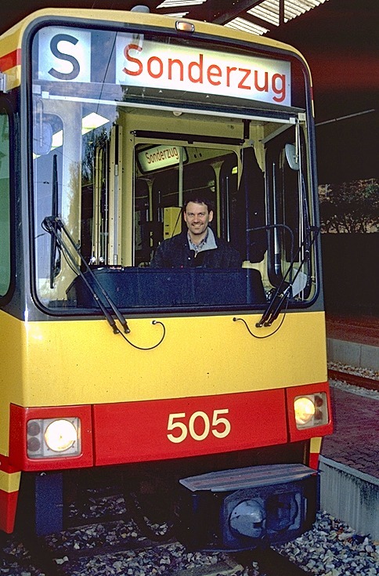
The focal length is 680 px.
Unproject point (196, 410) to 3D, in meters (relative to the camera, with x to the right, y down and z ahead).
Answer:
(0.04, 0.61, 3.38)

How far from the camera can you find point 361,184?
17.8 m

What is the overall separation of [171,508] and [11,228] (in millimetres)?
1600

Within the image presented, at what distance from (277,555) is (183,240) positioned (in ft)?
6.32

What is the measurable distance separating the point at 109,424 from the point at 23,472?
1.51 feet

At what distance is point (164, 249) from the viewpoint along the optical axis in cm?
394

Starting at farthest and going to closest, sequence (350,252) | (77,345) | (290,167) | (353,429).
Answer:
1. (350,252)
2. (353,429)
3. (290,167)
4. (77,345)

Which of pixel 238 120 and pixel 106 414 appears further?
pixel 238 120

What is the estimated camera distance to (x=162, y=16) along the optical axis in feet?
11.8

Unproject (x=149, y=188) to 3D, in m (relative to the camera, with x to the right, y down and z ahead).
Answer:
(-0.31, -0.76, 5.18)

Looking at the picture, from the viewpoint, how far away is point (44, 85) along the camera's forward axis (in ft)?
10.5

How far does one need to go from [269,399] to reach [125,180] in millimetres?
2078

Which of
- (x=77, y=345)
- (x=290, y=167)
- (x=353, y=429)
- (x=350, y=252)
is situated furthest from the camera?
(x=350, y=252)

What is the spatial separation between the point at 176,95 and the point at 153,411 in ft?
5.34

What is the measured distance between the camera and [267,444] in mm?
3547

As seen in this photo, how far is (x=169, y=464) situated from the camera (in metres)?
3.36

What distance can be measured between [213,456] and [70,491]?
759 millimetres

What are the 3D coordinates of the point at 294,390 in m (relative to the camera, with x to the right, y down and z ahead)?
(0.57, 0.56, 3.67)

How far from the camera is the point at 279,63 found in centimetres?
377

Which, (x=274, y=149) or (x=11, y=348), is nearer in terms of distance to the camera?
(x=11, y=348)

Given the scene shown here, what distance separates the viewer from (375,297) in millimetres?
18984

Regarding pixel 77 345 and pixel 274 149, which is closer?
pixel 77 345

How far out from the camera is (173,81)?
3.49m
